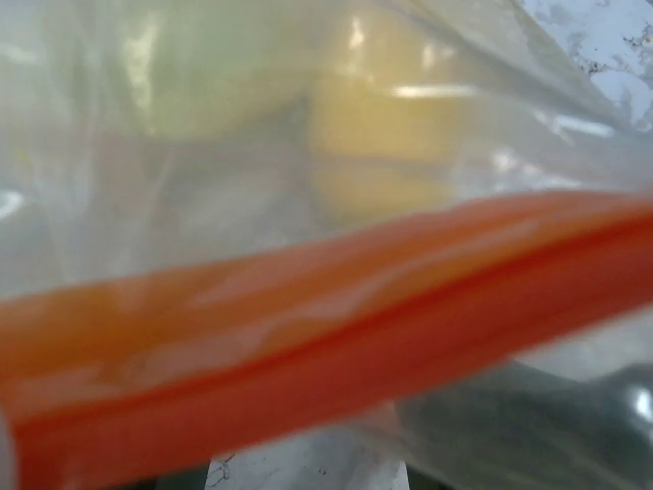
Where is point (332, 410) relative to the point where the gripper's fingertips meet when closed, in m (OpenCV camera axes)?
(0.008, 0.043, 0.004)

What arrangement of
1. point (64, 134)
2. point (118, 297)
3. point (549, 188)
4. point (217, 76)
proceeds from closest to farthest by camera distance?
point (118, 297)
point (64, 134)
point (217, 76)
point (549, 188)

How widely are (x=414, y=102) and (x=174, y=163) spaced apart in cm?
14.2

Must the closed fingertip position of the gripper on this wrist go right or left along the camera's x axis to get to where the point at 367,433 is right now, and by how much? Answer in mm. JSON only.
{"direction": "right", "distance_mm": 22}

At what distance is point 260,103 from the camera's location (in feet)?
0.66

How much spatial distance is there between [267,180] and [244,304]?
6.3cm

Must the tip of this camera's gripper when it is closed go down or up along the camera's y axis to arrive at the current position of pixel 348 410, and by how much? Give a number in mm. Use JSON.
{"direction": "down", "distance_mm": 44}

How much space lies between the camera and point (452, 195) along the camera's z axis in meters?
0.22

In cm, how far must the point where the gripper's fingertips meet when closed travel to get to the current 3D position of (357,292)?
3.2

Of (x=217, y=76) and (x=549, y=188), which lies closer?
(x=217, y=76)

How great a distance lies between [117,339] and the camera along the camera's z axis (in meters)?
0.14

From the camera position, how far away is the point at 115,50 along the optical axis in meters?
0.19

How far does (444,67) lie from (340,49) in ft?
0.23

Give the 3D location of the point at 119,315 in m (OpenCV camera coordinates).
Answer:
(-0.074, 0.023, 0.140)

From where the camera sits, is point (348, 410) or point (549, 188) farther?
point (549, 188)

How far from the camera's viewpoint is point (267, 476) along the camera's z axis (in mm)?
138

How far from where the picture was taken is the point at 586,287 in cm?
21.7

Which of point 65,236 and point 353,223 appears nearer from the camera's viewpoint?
point 65,236

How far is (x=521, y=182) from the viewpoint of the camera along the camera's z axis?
0.24 m

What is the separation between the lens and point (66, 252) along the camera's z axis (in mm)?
153

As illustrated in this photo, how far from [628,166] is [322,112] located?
218mm

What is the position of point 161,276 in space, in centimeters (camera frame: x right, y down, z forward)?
(-6.5, 1.0, 15.5)

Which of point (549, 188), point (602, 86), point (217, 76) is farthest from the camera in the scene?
point (602, 86)

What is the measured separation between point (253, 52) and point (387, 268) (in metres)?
0.14

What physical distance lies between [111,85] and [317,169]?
0.337ft

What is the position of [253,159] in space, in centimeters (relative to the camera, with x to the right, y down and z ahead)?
(-3.7, -4.3, 19.1)

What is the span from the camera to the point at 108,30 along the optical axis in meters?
0.19
